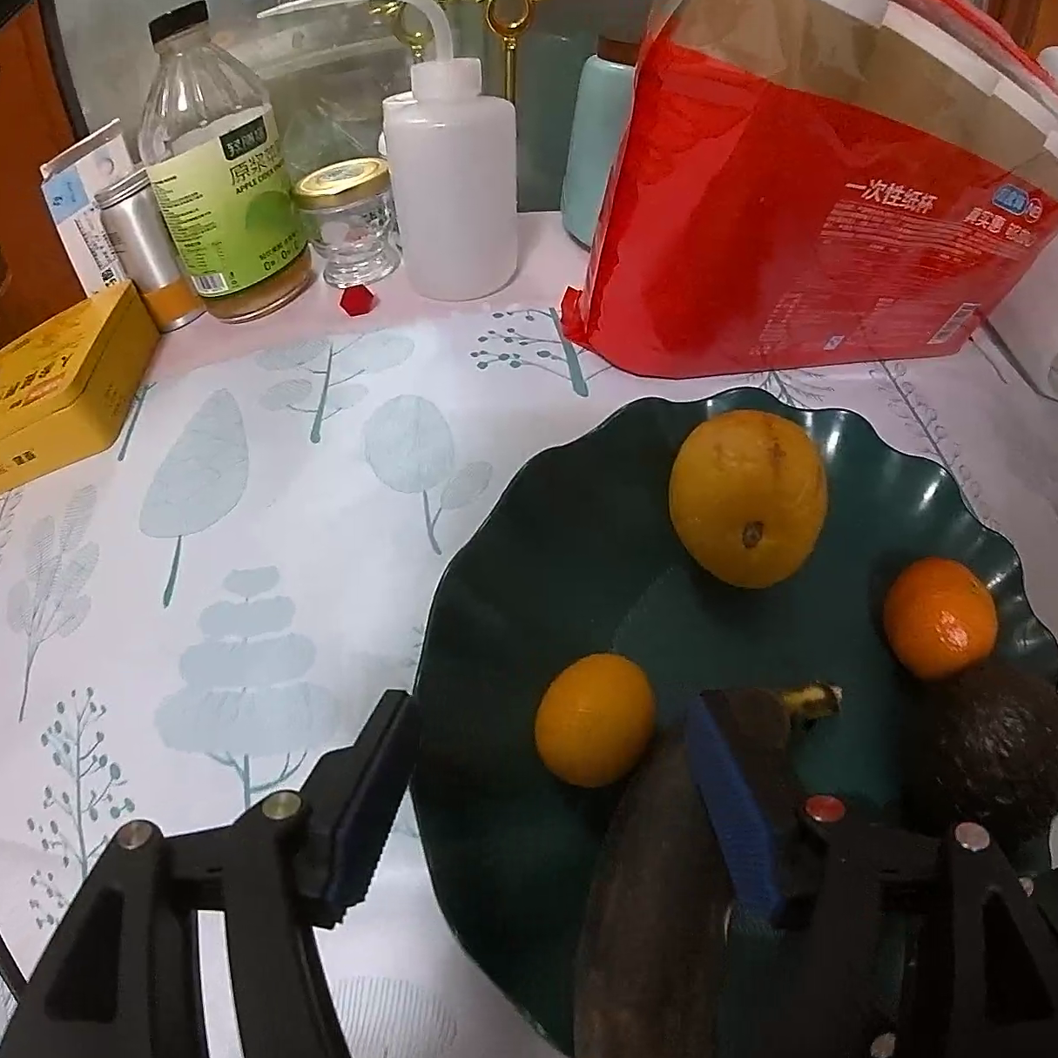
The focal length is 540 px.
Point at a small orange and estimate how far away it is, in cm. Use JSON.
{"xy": [595, 731], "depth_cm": 12.8}
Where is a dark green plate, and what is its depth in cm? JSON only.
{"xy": [549, 543], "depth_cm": 16.5}
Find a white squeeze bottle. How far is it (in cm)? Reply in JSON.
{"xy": [454, 204], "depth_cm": 20.4}
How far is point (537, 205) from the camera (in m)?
0.312
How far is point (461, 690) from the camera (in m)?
0.140
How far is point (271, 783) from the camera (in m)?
0.144
